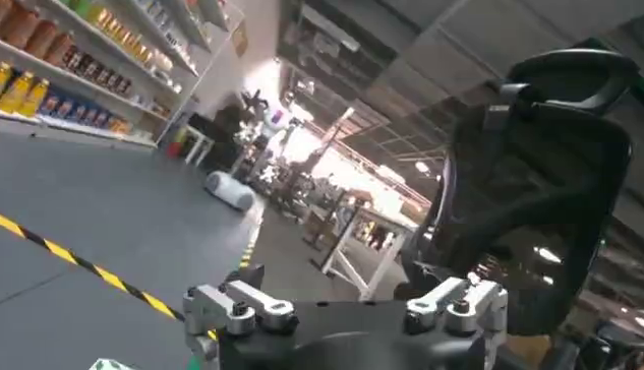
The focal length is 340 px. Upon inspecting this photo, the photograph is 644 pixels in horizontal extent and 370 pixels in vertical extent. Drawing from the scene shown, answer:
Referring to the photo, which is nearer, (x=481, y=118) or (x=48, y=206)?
(x=481, y=118)

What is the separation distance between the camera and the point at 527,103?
705mm

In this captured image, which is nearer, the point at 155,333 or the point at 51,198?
the point at 155,333

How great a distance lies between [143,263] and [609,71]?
1653 millimetres

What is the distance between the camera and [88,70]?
7.419ft

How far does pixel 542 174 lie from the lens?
69.1 cm

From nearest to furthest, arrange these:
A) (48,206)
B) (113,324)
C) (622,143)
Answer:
1. (622,143)
2. (113,324)
3. (48,206)

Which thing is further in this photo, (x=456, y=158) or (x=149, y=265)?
(x=149, y=265)

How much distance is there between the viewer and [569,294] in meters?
0.617

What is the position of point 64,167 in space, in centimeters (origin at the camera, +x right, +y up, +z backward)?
(-146.5, 10.1, -191.3)

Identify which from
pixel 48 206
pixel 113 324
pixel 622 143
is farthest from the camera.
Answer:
pixel 48 206

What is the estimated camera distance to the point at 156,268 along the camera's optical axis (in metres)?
1.446

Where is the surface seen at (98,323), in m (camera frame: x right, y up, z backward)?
(-0.625, -0.387, -0.930)

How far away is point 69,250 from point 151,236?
55.9cm

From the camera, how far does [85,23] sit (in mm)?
1917

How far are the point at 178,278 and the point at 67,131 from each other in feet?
5.349

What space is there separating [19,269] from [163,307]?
42.7cm

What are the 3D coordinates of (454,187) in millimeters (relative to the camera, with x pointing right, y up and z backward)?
(325, -6, -823)

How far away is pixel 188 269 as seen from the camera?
163.5cm

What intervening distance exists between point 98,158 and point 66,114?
35.5cm

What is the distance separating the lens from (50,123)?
6.934ft

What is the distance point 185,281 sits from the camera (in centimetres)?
150.4

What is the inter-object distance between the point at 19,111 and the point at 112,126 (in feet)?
4.093
